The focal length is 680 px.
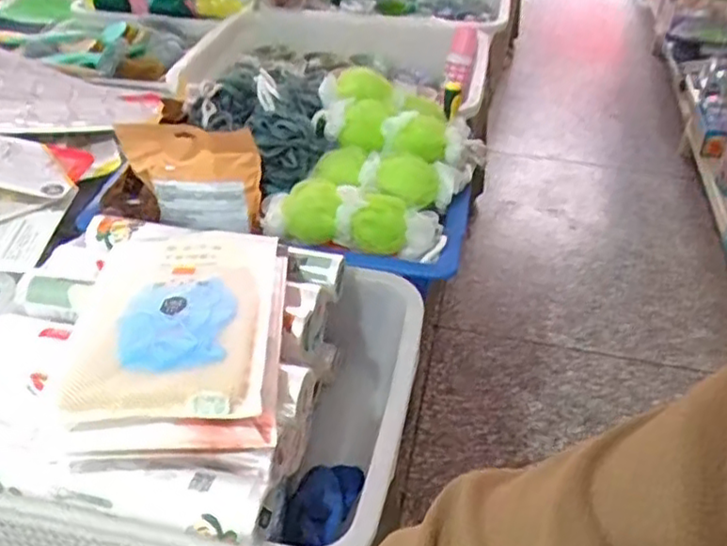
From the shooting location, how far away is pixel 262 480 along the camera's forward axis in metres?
0.552

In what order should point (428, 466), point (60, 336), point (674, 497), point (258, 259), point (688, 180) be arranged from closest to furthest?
1. point (674, 497)
2. point (60, 336)
3. point (258, 259)
4. point (428, 466)
5. point (688, 180)

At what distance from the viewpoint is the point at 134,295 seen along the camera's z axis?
625 mm

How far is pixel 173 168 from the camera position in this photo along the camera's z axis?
810 millimetres

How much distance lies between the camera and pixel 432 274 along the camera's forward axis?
0.803m

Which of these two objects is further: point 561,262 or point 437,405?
point 561,262

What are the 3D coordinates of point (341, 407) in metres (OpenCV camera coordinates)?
(-0.026, 0.163, 0.828)

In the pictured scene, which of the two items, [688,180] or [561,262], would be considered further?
[688,180]

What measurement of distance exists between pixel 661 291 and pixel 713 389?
167.5 centimetres

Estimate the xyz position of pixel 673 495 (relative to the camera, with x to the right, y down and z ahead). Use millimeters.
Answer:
(113, 81, 247)

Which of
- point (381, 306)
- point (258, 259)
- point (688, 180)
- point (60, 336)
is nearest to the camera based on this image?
point (60, 336)

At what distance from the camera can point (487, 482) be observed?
1.136 feet

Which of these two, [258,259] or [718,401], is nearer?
[718,401]

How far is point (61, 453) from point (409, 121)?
1.894 feet

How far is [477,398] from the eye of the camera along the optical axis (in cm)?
142.2

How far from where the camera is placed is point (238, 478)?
1.816ft

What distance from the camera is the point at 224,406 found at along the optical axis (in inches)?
19.73

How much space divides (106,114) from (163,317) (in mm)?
623

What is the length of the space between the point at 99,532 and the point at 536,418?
3.323 ft

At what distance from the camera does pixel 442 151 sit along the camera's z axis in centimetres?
89.7

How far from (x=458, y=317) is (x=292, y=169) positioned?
809mm

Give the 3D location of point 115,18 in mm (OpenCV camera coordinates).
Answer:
(-527, -540, 1446)

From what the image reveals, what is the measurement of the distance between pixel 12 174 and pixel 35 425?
0.420 meters
